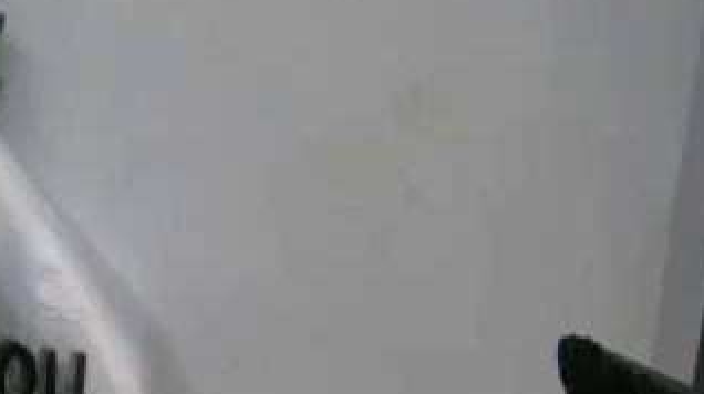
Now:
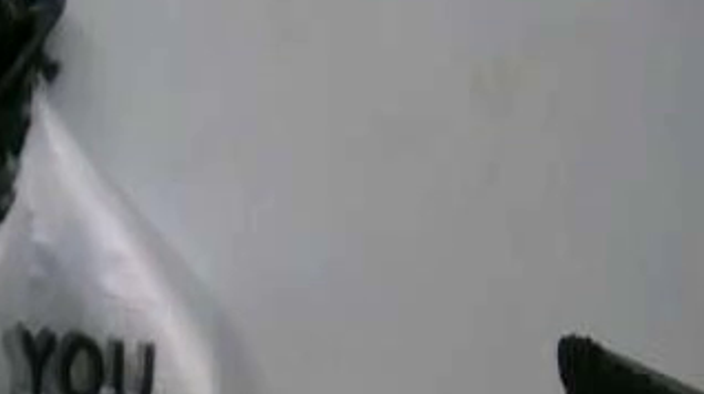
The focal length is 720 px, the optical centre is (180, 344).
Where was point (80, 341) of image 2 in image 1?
[14, 349]
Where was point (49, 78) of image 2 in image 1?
out of view
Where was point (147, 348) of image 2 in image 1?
[78, 356]
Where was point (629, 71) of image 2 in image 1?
[536, 105]
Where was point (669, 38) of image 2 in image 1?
[572, 75]
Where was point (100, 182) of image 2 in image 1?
[36, 196]
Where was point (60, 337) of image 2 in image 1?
out of view
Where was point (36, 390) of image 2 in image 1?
out of view
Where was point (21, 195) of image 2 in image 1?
out of view
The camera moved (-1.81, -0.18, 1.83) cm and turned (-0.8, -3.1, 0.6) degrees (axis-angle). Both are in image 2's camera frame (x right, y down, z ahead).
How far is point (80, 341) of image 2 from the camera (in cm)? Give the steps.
Match in image 1: (14, 349)
Lens distortion: small
Without the rotation = (14, 349) rotated by (0.8, 3.1, -0.6) degrees = (55, 340)
Shift in x = 55 - 80 = -25 px
Pixels from centre = 55 - 180 = -125 px
Depth = (focal length * move right - pixels from centre * move ahead) / shift = (720 * (-1.81) - (-125) * 1.83) / (-25) = (-1303.2 - (-228.75)) / (-25) = -1074.45 / (-25) = 43.0 cm
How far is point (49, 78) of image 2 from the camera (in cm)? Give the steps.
Match in image 1: out of view, so can't triangulate
Estimated depth ~ 44.7 cm
